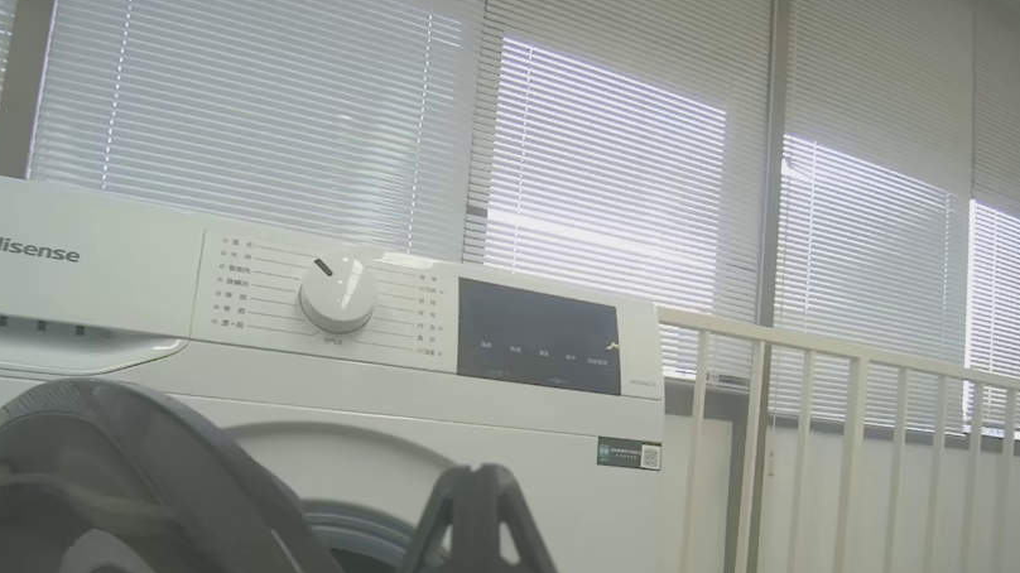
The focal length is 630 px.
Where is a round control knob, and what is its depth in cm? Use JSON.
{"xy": [338, 288], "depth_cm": 43.2}
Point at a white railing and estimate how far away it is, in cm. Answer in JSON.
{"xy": [978, 572], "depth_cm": 165.7}
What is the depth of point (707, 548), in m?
1.512
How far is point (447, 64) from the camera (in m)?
1.238
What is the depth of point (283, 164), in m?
1.139
